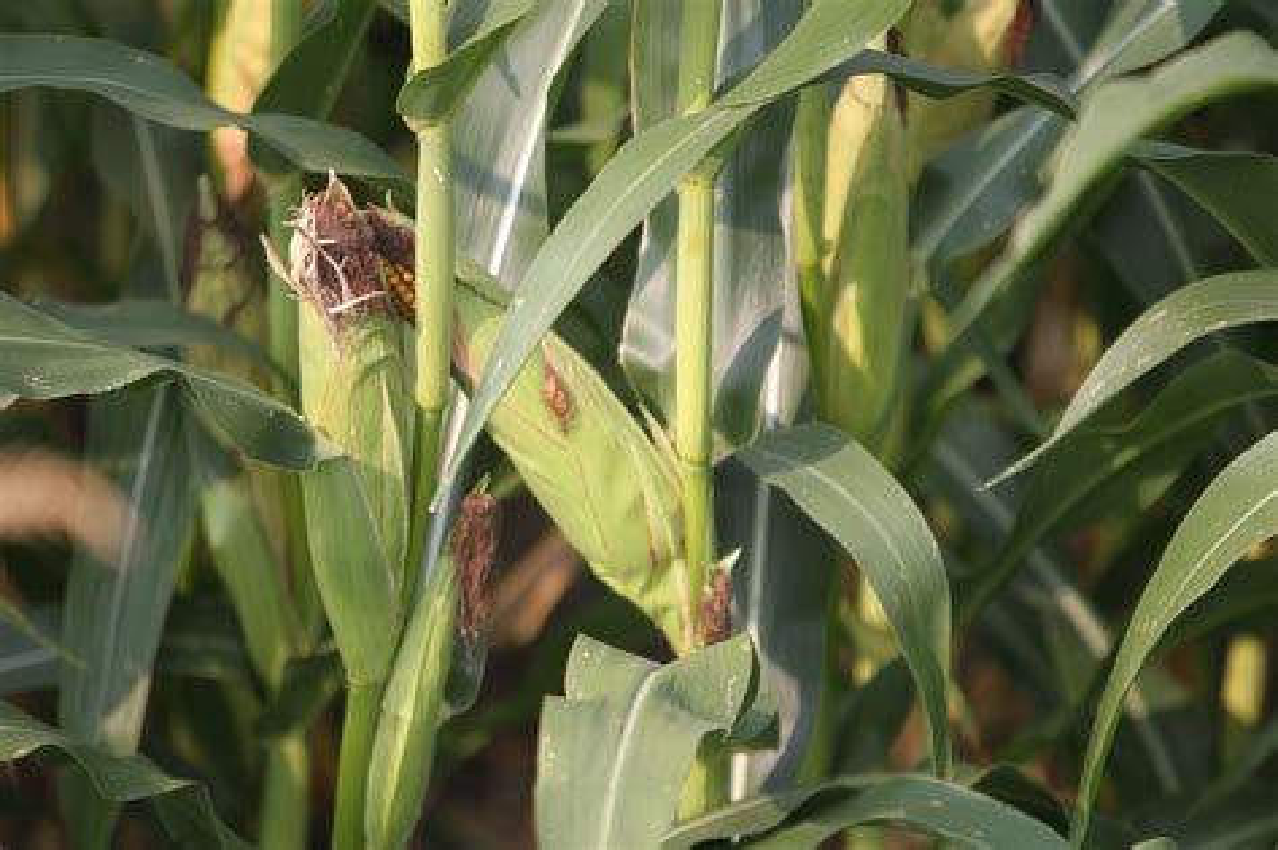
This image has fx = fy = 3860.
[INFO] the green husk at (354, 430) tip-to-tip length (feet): 0.8
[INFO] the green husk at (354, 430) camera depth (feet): 6.5
